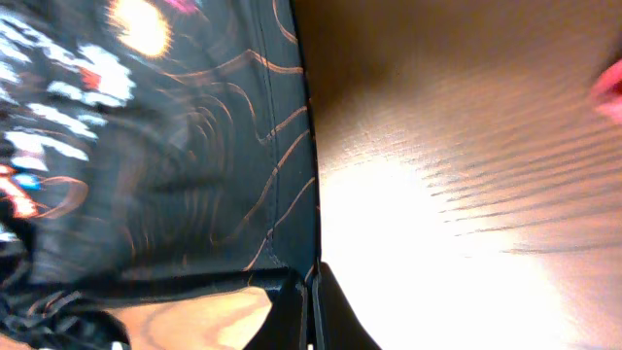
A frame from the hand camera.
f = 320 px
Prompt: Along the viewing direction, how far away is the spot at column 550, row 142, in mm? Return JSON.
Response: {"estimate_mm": 144}

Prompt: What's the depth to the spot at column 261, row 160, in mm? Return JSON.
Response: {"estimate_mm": 211}

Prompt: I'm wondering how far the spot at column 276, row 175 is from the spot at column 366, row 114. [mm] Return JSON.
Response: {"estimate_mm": 73}

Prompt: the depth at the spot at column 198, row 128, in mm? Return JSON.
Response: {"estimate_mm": 218}

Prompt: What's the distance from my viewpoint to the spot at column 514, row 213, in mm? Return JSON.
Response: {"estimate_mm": 160}

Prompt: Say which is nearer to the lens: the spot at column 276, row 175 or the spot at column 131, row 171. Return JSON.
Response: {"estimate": "spot at column 276, row 175"}

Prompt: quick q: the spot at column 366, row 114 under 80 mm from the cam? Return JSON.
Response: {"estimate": false}

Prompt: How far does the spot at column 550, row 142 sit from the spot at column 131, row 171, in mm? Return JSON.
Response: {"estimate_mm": 274}

